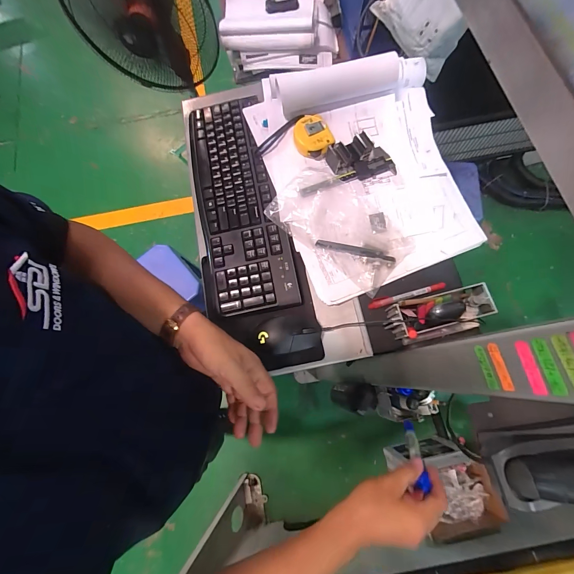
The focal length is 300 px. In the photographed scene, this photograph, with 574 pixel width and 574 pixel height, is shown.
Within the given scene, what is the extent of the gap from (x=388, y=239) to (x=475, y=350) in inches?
10.13

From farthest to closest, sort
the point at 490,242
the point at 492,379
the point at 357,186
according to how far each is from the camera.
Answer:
the point at 490,242
the point at 357,186
the point at 492,379

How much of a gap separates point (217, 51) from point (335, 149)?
766 mm

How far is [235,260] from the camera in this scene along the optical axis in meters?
0.513

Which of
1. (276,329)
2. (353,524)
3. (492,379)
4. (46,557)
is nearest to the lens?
(46,557)

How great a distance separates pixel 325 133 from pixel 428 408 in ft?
1.835

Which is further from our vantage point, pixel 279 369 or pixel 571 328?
pixel 279 369

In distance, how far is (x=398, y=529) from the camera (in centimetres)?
35.4

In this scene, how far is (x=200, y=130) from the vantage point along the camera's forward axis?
602mm

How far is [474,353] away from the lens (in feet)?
1.019

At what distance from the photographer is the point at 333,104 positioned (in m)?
0.559

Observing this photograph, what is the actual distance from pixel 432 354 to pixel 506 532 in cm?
108.1

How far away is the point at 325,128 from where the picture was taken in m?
0.530

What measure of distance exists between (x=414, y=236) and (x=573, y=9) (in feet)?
1.012

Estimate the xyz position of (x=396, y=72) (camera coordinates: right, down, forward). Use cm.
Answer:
(20.2, -39.7, 55.0)

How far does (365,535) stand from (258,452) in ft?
3.946

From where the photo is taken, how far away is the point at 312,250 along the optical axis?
1.671 feet

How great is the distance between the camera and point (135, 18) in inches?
32.93

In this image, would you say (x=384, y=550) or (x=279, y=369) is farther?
(x=384, y=550)

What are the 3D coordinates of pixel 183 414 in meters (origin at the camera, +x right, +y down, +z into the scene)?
(-0.131, 0.161, 0.374)

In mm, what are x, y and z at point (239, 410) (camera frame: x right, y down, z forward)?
(-66, 171, 411)

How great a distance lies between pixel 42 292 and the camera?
0.789 ft

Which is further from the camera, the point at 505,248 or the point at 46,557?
the point at 505,248
